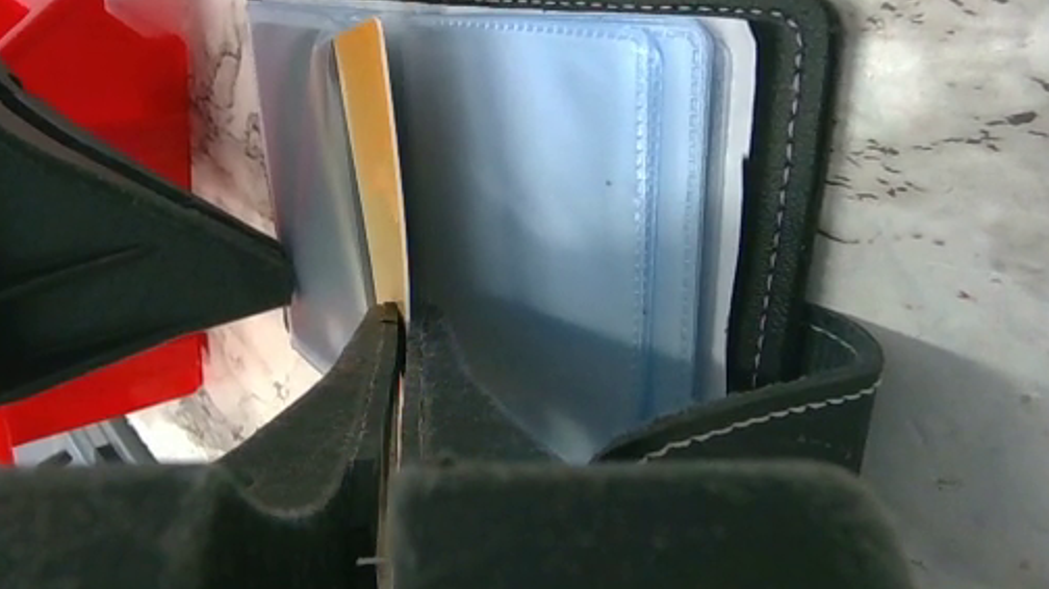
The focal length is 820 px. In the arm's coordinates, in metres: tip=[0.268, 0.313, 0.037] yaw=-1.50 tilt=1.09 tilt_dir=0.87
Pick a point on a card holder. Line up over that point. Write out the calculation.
Card holder: at (798, 344)
Spot straight below the gripper: (472, 312)
Error right in the picture: about 0.063 m
Error up in the picture: about 0.010 m (as if seen from straight overhead; perspective puts the point's pixel below the landing spot)
Picture right, in the arm's axes = (cos(yaw), sin(yaw)) = (cos(-1.50), sin(-1.50)) = (0.071, -0.997)
Picture up, in the arm's axes = (-sin(yaw), cos(yaw)) = (0.997, 0.071)
Move = error right * picture right + error up * picture up = 0.063 * (0.071, -0.997) + 0.010 * (0.997, 0.071) = (0.014, -0.062) m
Target = tip + move = (0.268, 0.313) + (0.014, -0.062) = (0.282, 0.251) m
Distance to move = sqrt(0.014^2 + (-0.062)^2) = 0.064 m
Lined up before moving (within 0.02 m)? 0.064 >= 0.02, so no
